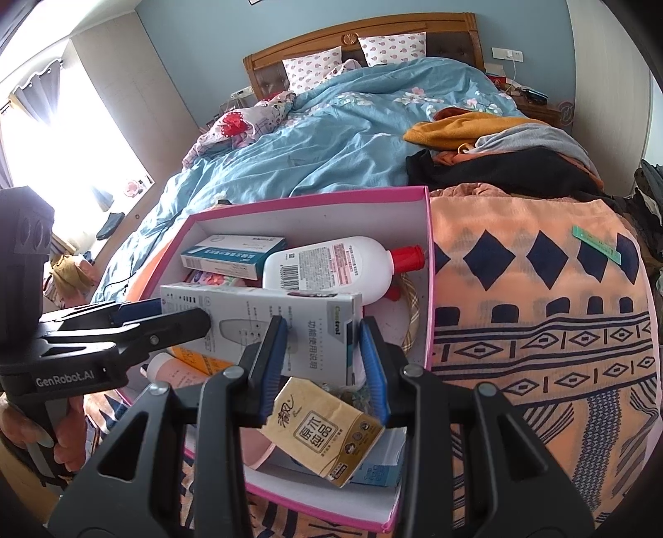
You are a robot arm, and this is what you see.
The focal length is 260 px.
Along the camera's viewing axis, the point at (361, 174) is 55.0 centimetres out.
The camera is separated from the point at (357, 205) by 22.8 centimetres.
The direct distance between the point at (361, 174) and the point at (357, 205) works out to 35.7 centimetres.
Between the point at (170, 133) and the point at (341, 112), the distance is 209.1 centimetres.
